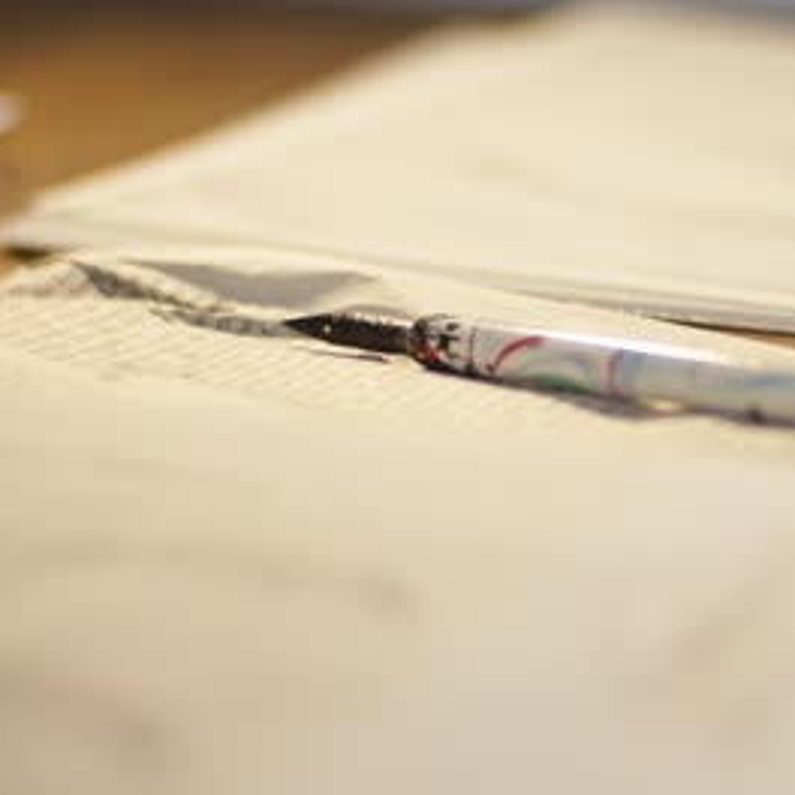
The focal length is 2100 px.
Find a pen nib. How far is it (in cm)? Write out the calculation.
Location: (353, 332)
Edges: (284, 323), (408, 338)
Size in pixels = √((408 - 284)² + (338 - 323)²) = 125 px
Actual size ≈ 2.0 cm
Distance from the camera = focal length · actual size / size in pixels = 2100 · 2.0 / 125 = 33.6 cm
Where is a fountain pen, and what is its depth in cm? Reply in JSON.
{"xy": [784, 395], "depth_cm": 30.6}
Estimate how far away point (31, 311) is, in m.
0.350
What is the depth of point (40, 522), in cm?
27.4
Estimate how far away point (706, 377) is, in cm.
31.1
